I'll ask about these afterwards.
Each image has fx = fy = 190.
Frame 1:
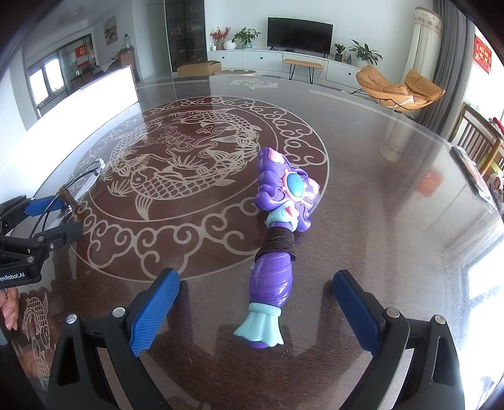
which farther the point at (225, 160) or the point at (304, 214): the point at (225, 160)
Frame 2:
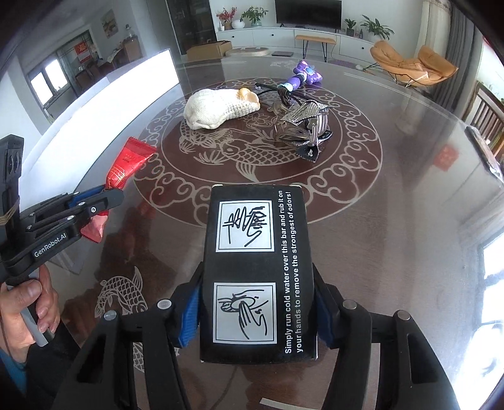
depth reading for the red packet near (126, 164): 16.2 centimetres
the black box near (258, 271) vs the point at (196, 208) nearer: the black box near (258, 271)
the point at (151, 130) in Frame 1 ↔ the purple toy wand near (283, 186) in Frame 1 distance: 23.3 centimetres
